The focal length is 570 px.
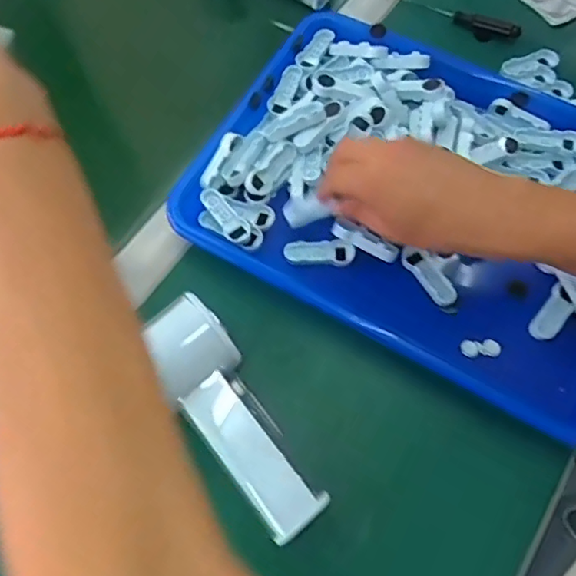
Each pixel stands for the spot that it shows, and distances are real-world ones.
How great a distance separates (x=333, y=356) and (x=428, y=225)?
125 millimetres

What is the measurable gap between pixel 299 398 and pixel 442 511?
0.376 ft

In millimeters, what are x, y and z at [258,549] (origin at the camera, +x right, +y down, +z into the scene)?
(-19, 163, 377)

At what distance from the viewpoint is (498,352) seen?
1.300 ft

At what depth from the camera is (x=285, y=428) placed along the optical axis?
0.398 metres

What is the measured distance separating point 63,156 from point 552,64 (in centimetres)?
42.8

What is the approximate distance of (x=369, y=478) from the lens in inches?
15.49

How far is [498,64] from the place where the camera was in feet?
1.624

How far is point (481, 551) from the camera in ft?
1.231

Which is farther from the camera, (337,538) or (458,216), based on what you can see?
(337,538)

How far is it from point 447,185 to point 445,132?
0.448 feet

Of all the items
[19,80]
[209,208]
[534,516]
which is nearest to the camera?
[19,80]

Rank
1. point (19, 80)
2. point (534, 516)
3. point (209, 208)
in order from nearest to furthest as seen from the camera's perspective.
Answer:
point (19, 80) < point (534, 516) < point (209, 208)

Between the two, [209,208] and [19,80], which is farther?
[209,208]

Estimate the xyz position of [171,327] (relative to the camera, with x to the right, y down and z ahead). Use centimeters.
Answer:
(-7.3, 2.4, 36.1)

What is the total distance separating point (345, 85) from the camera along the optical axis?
1.455 feet

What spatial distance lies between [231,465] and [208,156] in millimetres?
221

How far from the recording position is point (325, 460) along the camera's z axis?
1.298 feet

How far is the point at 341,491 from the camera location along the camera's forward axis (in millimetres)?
392

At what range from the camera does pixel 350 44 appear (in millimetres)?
474

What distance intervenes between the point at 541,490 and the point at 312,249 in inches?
8.44

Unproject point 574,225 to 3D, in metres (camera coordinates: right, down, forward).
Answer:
(0.158, -0.035, 0.313)
